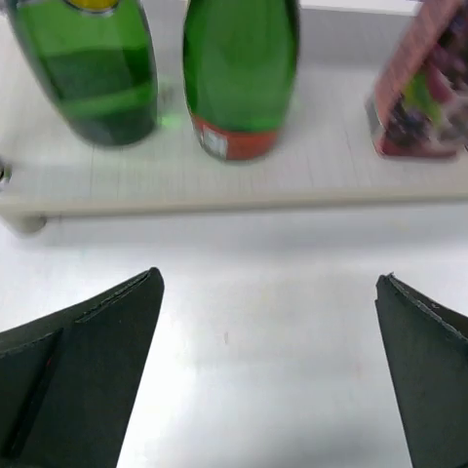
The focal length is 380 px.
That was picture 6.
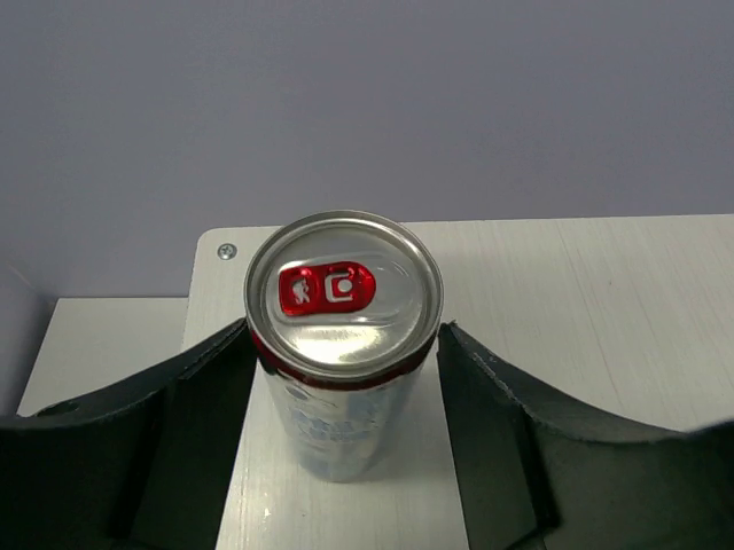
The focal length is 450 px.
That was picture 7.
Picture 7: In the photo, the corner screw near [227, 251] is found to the left of the gripper.
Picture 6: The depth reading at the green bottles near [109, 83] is 21.0 centimeters.
